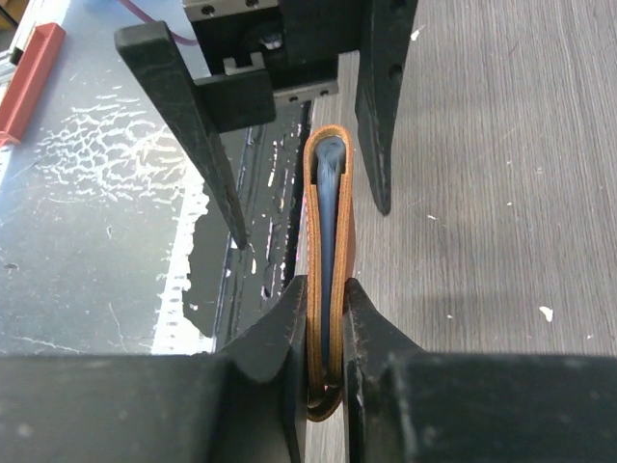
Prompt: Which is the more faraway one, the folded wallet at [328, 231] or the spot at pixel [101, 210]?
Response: The spot at pixel [101, 210]

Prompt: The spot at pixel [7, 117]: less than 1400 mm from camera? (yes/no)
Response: Yes

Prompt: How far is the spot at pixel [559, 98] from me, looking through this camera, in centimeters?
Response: Approximately 31.3 cm

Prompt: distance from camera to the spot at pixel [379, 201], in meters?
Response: Approximately 0.242 m

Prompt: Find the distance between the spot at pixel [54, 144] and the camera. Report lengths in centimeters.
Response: Approximately 58.1 cm

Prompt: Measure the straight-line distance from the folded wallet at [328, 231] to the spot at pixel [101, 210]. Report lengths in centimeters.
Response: Approximately 43.5 cm

